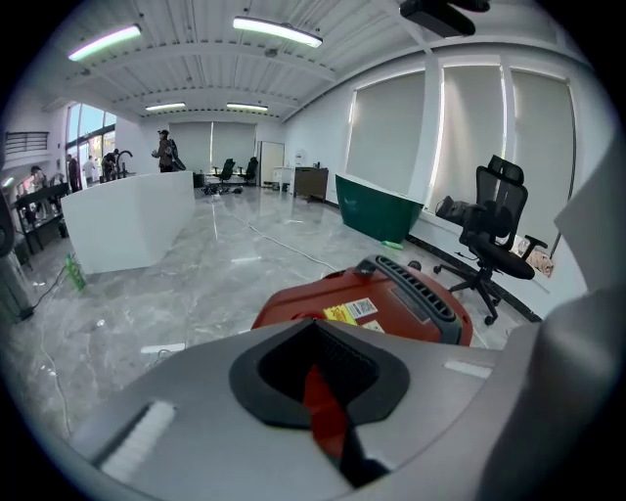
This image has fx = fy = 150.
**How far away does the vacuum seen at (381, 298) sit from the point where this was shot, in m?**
Roughly 0.156 m.

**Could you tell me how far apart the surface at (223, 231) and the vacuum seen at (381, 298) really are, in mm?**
My estimate is 1501 mm.

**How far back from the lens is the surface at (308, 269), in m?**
The surface at (308, 269) sits about 0.942 m away.

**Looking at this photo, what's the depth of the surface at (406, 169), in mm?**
Maybe 1792 mm.

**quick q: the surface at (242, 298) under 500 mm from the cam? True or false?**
false

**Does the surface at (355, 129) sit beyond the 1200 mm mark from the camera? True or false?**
true

